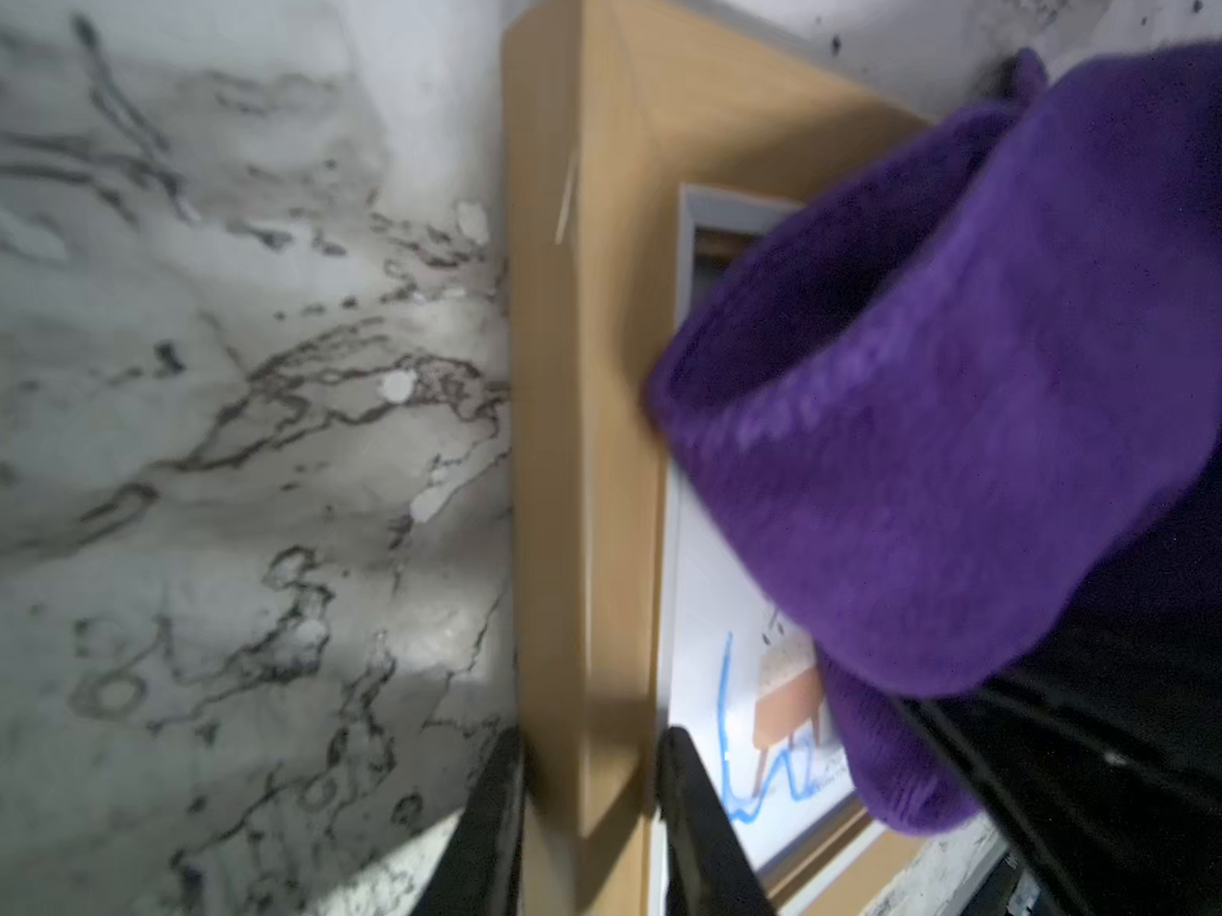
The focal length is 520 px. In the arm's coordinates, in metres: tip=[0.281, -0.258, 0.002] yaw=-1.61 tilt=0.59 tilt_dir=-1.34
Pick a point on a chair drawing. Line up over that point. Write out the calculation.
Chair drawing: pixel (785, 692)
Spot straight below the gripper: (555, 728)
Gap right in the image ≈ 0.059 m
Gap up in the image ≈ -0.014 m, ignoring height (the point only appears above the landing spot because of the viewpoint)
Image right, in the arm's axes = (cos(yaw), sin(yaw)) = (cos(-1.61), sin(-1.61)) = (-0.039, -0.999)
Image up, in the arm's axes = (-sin(yaw), cos(yaw)) = (0.999, -0.039)
Move = gap right × image right + gap up × image up = 0.059 × (-0.039, -0.999) + (-0.014) × (0.999, -0.039) = (-0.016, -0.058) m
Goal = tip + move = (0.281, -0.258) + (-0.016, -0.058) = (0.265, -0.316) m
Distance to move = √((-0.016)² + (-0.058)²) = 0.060 m
Lined up to begin with (within 0.02 m)? 0.060 ≥ 0.02, so no
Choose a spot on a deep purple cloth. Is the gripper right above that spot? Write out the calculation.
Deep purple cloth: pixel (948, 389)
Spot straight below the gripper: (555, 728)
Gap right in the image ≈ 0.029 m
Gap up in the image ≈ 0.065 m
Image right, in the arm's axes = (cos(yaw), sin(yaw)) = (cos(-1.61), sin(-1.61)) = (-0.039, -0.999)
Image up, in the arm's axes = (-sin(yaw), cos(yaw)) = (0.999, -0.039)
Move = gap right × image right + gap up × image up = 0.029 × (-0.039, -0.999) + 0.065 × (0.999, -0.039) = (0.064, -0.032) m
Goal = tip + move = (0.281, -0.258) + (0.064, -0.032) = (0.345, -0.290) m
Distance to move = √(0.064² + (-0.032)²) = 0.072 m
Lined up (within 0.02 m)? 0.072 ≥ 0.02, so no
